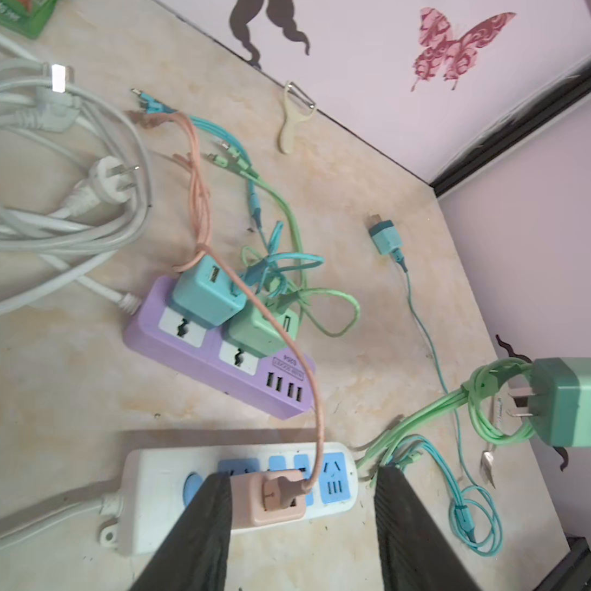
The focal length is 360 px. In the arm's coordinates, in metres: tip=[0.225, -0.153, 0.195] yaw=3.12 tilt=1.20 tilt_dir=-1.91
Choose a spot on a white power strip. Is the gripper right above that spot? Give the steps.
White power strip: pixel (158, 482)
Where the gripper would land: (100, 535)
Gap right in the picture ≈ 0.018 m
Gap up in the picture ≈ 0.024 m
Picture right, in the arm's axes = (cos(yaw), sin(yaw)) = (cos(3.12), sin(3.12)) = (-1.000, 0.022)
Picture up, in the arm's axes = (-sin(yaw), cos(yaw)) = (-0.022, -1.000)
Move = gap right × picture right + gap up × picture up = 0.018 × (-1.000, 0.022) + 0.024 × (-0.022, -1.000) = (-0.019, -0.024) m
Goal = tip + move = (0.225, -0.153) + (-0.019, -0.024) = (0.206, -0.177) m
Distance to move = √((-0.019)² + (-0.024)²) = 0.031 m
Lined up (within 0.02 m)? 0.031 ≥ 0.02, so no
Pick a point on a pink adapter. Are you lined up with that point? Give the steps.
Pink adapter: pixel (277, 498)
Where the gripper would land: (100, 535)
Gap right in the picture ≈ 0.063 m
Gap up in the picture ≈ 0.013 m
Picture right, in the arm's axes = (cos(yaw), sin(yaw)) = (cos(3.12), sin(3.12)) = (-1.000, 0.022)
Picture up, in the arm's axes = (-sin(yaw), cos(yaw)) = (-0.022, -1.000)
Move = gap right × picture right + gap up × picture up = 0.063 × (-1.000, 0.022) + 0.013 × (-0.022, -1.000) = (-0.063, -0.012) m
Goal = tip + move = (0.225, -0.153) + (-0.063, -0.012) = (0.162, -0.165) m
Distance to move = √((-0.063)² + (-0.012)²) = 0.064 m
Lined up (within 0.02 m)? 0.064 ≥ 0.02, so no
